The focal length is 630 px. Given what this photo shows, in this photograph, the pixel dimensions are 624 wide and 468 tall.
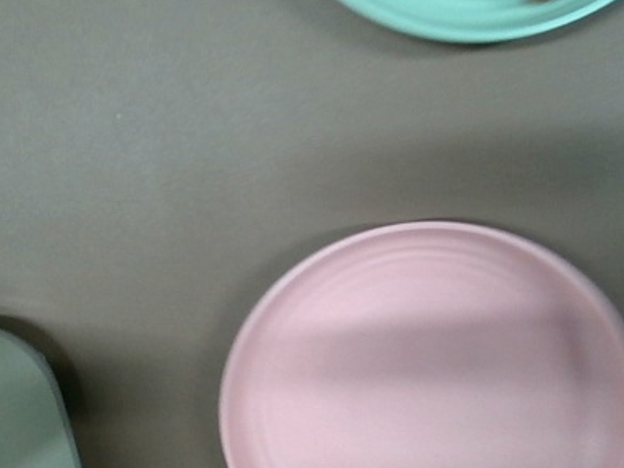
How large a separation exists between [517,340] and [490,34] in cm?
14.2

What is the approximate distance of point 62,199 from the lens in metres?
0.31

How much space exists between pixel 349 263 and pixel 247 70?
0.10 m

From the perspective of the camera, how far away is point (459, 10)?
27.8 centimetres

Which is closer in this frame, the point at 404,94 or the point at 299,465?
the point at 404,94

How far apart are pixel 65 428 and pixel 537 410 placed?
0.24 m

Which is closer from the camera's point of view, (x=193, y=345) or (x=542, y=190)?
(x=542, y=190)

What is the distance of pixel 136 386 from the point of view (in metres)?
0.33

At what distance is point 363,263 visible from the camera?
30.0cm

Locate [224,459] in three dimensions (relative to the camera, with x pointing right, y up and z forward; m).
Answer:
(-0.047, -0.122, 0.328)

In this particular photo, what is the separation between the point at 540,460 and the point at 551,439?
1.3 centimetres

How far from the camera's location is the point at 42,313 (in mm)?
322

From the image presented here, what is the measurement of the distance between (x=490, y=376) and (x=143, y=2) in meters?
0.24

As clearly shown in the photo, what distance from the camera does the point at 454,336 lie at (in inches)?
12.01

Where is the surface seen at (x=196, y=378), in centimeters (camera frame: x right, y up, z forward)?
(-6.0, -7.6, 32.2)

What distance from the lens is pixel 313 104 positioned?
0.30m

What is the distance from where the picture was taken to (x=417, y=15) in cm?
27.7

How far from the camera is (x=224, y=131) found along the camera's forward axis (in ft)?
0.99

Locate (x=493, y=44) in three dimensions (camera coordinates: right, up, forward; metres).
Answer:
(0.080, 0.083, 0.287)

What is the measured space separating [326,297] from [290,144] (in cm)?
7.4

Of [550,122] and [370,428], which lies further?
[370,428]
